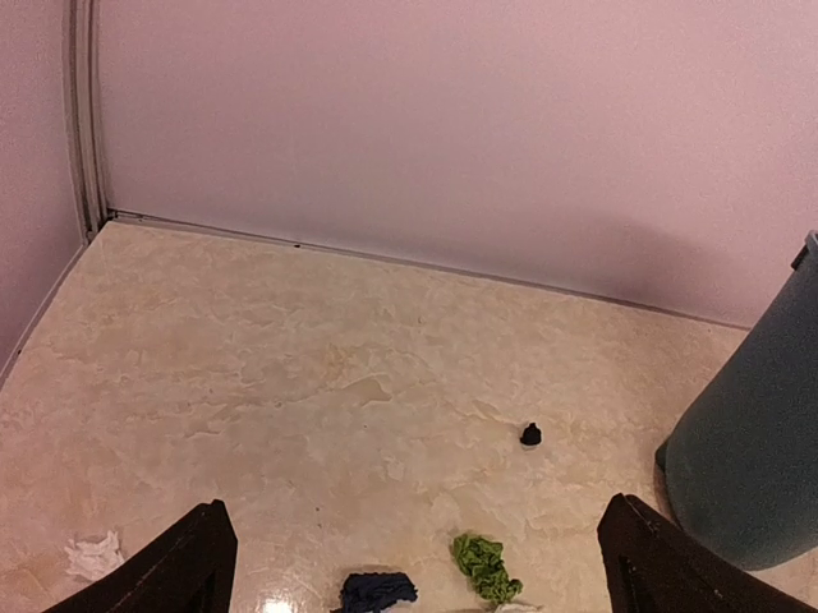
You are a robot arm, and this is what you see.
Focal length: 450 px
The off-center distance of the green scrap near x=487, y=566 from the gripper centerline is 5.5 centimetres to the right.
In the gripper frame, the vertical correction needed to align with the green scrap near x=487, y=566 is 20.8 centimetres down.
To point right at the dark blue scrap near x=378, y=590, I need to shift 2.1 centimetres to the left and 18.4 centimetres down.
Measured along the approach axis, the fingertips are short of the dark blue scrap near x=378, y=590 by 8.2 centimetres.
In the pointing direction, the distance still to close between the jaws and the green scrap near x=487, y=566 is 11.3 centimetres.
